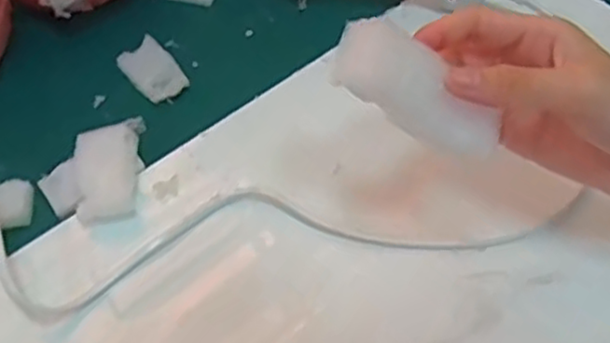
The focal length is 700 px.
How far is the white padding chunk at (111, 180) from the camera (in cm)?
37.8
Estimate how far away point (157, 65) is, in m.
0.442
